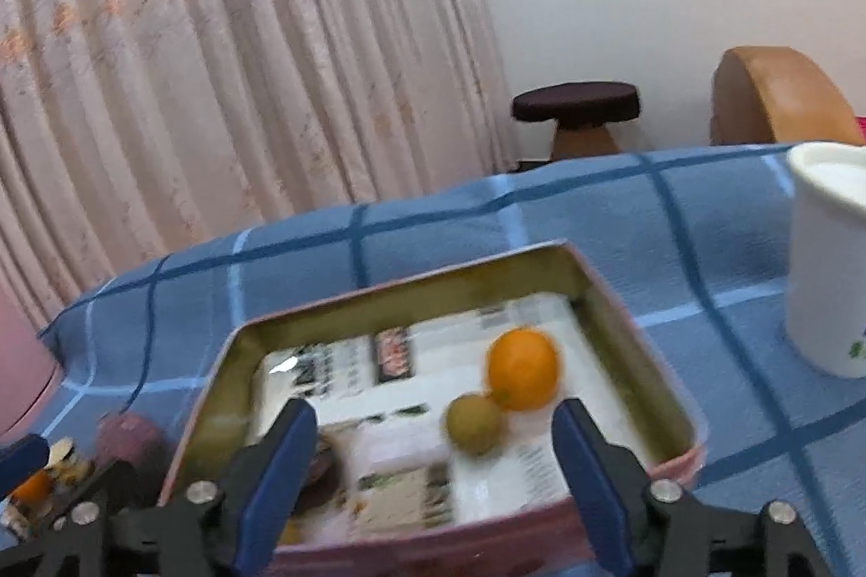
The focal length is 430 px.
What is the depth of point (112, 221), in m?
0.860
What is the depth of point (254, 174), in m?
1.195
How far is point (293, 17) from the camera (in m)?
1.156
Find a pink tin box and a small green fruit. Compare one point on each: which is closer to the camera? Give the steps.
Pink tin box: at (444, 561), depth ≈ 11.4 cm
Small green fruit: at (474, 422), depth ≈ 17.1 cm
Compare the depths: 11.4 < 17.1
Closer: pink tin box
